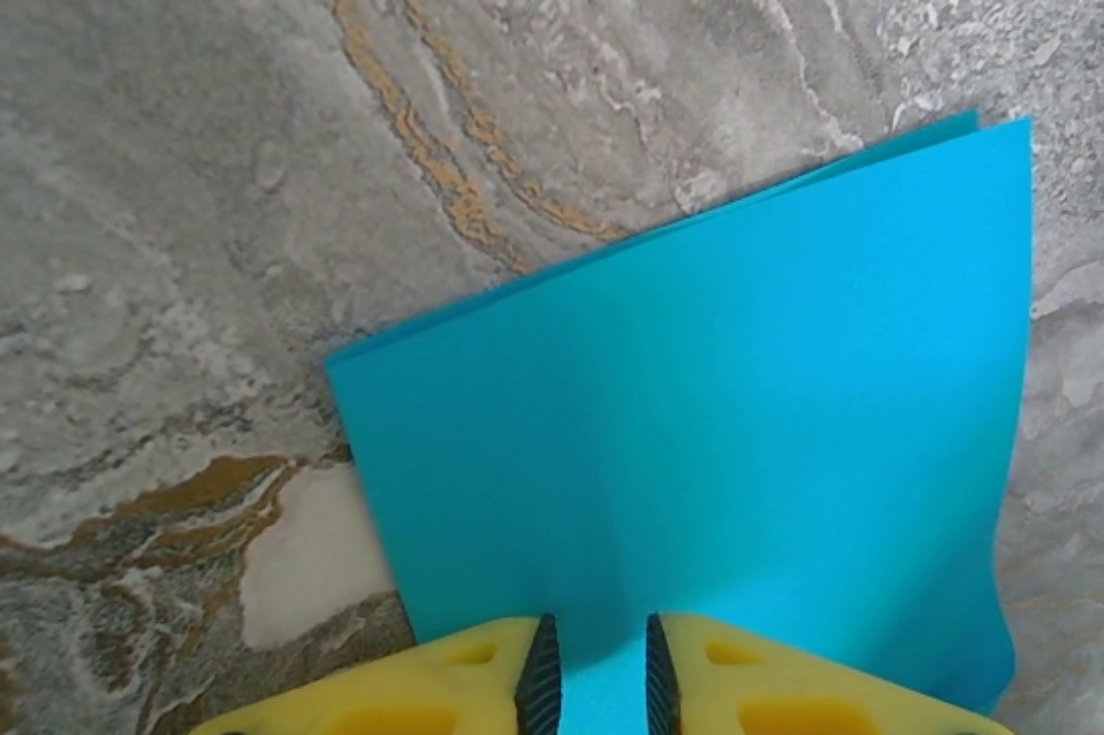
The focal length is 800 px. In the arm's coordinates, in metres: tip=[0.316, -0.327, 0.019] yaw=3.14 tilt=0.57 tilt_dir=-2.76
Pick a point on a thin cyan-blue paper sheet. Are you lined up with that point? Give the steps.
Thin cyan-blue paper sheet: at (742, 416)
Spot straight below the gripper: (584, 642)
Gap right in the picture: about 0.022 m
Gap up in the picture: about 0.025 m
Picture right, in the arm's axes = (cos(yaw), sin(yaw)) = (cos(3.14), sin(3.14)) = (-1.000, 0.002)
Picture up, in the arm's axes = (-sin(yaw), cos(yaw)) = (-0.002, -1.000)
Move = gap right * picture right + gap up * picture up = 0.022 * (-1.000, 0.002) + 0.025 * (-0.002, -1.000) = (-0.022, -0.025) m
Target = tip + move = (0.316, -0.327) + (-0.022, -0.025) = (0.294, -0.352) m
Length of the move = sqrt((-0.022)^2 + (-0.025)^2) = 0.033 m
Lined up (within 0.02 m)? 0.033 >= 0.02, so no
